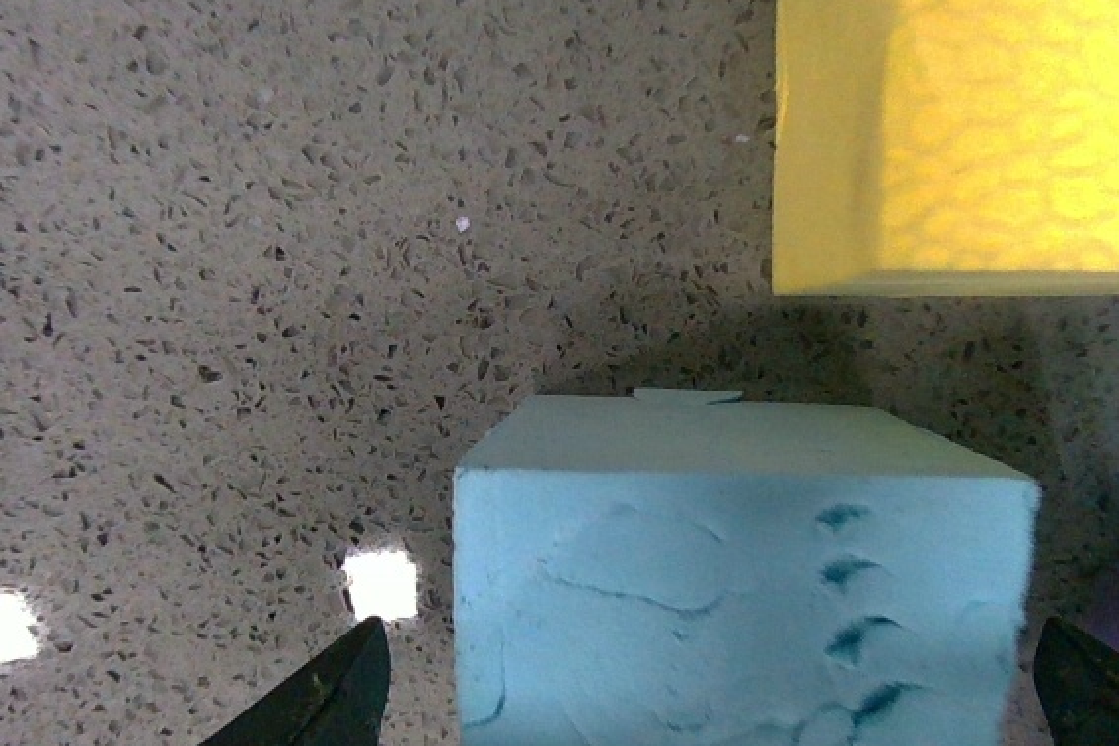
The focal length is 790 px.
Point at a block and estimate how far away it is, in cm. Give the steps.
Location: (739, 614)
Edge pixels: (456, 658), (1013, 658)
Apparent size = 1013 - 456 = 557 px
Actual size ≈ 5.4 cm
Distance = focal length · actual size / apparent size = 790 · 5.4 / 557 = 7.7 cm
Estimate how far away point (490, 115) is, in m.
0.122
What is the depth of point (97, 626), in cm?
13.9
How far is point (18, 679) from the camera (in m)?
0.142
